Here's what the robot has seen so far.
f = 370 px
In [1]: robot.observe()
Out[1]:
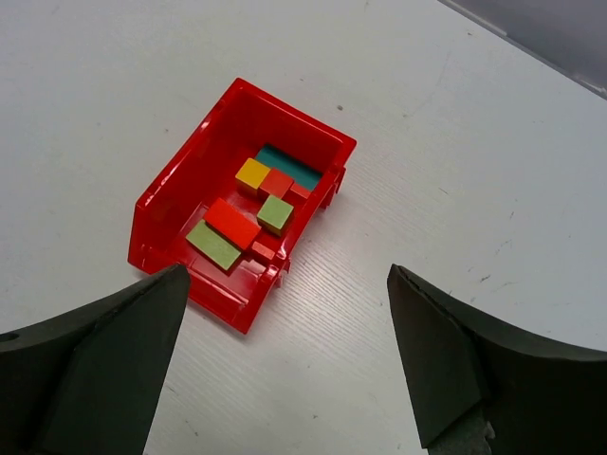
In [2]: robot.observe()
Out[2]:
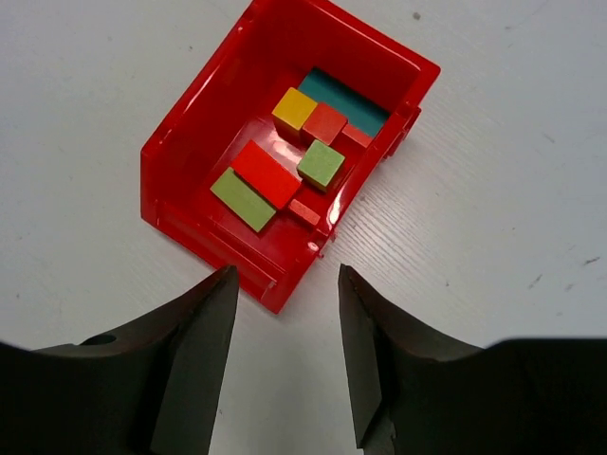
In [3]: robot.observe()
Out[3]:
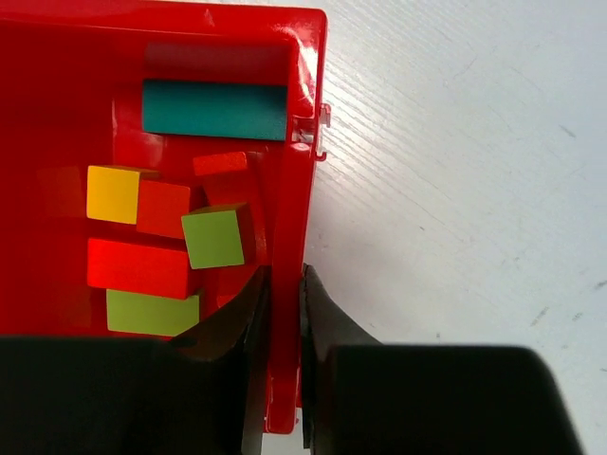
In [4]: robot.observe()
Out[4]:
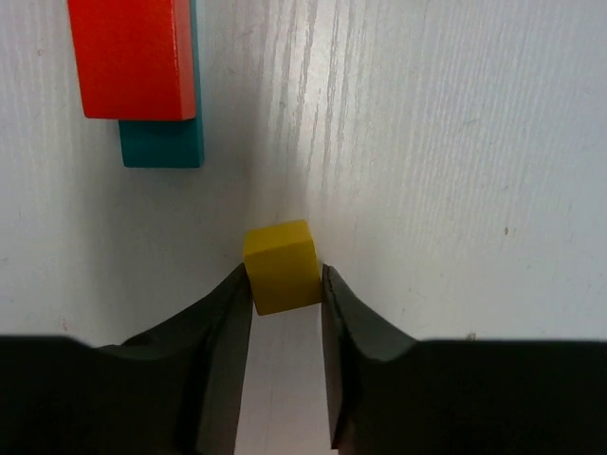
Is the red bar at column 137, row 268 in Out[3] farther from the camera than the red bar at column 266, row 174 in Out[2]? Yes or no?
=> no
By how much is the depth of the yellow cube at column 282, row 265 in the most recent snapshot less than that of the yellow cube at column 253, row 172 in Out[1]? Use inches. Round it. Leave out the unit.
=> 9
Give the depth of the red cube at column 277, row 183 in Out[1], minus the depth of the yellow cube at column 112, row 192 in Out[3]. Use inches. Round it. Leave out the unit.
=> 7
